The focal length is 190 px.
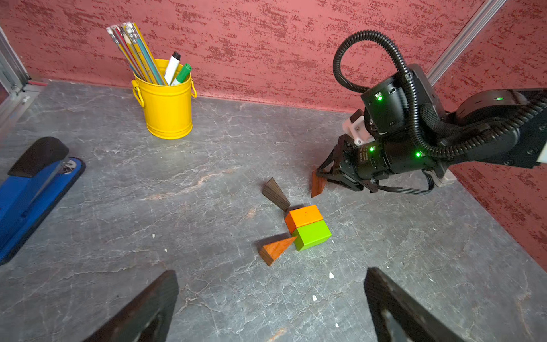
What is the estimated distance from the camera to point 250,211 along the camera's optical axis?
35.8 centimetres

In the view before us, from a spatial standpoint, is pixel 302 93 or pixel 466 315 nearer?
pixel 466 315

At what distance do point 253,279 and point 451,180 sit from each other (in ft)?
2.099

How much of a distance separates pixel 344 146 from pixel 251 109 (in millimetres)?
328

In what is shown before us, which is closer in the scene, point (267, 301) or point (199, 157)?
point (267, 301)

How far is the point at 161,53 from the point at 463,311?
2.648ft

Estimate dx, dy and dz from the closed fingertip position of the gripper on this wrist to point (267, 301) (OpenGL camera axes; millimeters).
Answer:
(-6, -127, -181)

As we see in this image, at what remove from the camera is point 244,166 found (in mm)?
423

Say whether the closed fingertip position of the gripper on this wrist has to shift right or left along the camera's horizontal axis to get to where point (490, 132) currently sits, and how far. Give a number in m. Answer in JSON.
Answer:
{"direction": "right", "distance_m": 0.202}

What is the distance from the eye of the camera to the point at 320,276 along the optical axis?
32.0 cm

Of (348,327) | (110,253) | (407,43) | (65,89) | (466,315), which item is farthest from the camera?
(407,43)

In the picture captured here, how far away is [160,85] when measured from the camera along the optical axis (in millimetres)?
330

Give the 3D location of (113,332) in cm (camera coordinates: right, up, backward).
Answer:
(-5.0, -4.8, -6.1)

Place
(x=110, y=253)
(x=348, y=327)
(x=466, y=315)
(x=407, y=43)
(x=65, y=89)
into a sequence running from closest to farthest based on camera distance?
(x=110, y=253), (x=348, y=327), (x=466, y=315), (x=65, y=89), (x=407, y=43)

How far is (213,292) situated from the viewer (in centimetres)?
26.6

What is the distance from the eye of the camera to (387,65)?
2.139ft

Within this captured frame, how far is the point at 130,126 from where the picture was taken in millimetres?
404

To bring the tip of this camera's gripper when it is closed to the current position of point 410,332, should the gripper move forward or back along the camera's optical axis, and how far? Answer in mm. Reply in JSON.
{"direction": "back", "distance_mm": 30}

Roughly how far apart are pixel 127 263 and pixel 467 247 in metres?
0.693

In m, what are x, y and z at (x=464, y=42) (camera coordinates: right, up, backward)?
(0.646, 0.399, -0.642)

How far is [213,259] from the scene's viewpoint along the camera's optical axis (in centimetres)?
29.1

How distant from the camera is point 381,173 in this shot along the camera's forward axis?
29.0cm

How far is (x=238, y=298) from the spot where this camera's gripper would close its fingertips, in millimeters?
216

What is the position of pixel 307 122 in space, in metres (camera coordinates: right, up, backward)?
(0.114, 0.141, -0.608)

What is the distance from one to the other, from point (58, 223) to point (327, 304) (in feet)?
1.319

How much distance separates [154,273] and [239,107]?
426 mm

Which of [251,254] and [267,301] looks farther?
[251,254]
